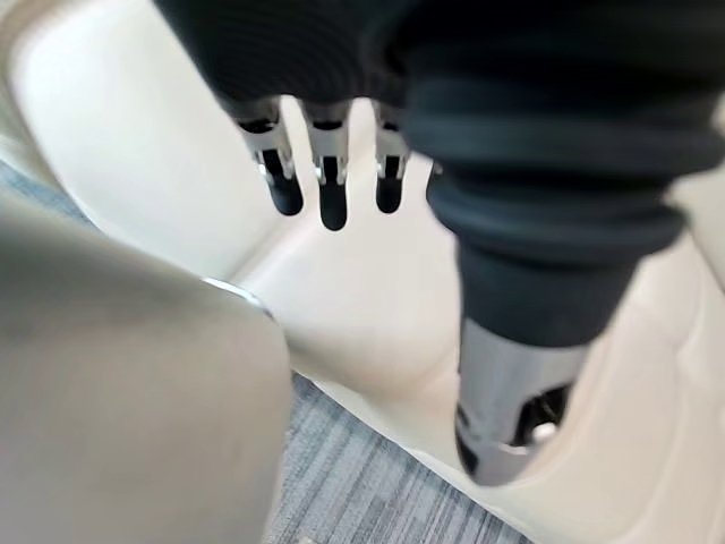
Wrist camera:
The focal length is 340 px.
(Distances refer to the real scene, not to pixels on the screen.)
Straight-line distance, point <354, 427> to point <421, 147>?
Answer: 668 mm.
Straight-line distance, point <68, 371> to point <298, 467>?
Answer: 538 mm.
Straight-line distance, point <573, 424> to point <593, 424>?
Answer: 31 mm.
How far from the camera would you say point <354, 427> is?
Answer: 655 mm.
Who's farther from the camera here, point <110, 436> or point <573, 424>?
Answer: Point <573, 424>.
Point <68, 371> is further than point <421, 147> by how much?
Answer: 77 mm.
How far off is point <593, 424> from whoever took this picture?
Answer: 370 mm.
